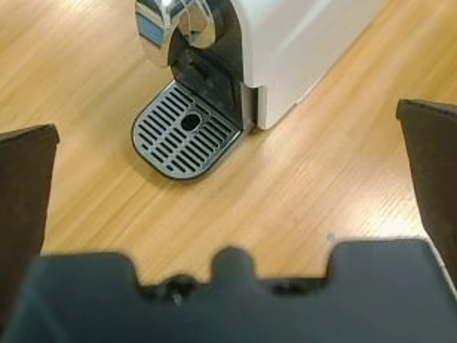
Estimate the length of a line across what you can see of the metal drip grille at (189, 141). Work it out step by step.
True size ≈ 8.3 cm
Edges: (146, 106), (215, 162)
Size in pixels = √((215 - 146)² + (162 - 106)²) = 89 px
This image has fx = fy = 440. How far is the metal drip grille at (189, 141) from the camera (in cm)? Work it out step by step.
Distance from the camera = focal length · true size / size in pixels = 440 · 8.3 / 89 = 41.0 cm
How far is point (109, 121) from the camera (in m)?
0.426
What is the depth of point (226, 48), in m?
0.276
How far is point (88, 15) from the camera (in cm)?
47.1
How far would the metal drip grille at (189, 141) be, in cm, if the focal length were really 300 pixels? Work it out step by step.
Distance from the camera = focal length · true size / size in pixels = 300 · 8.3 / 89 = 28.0 cm
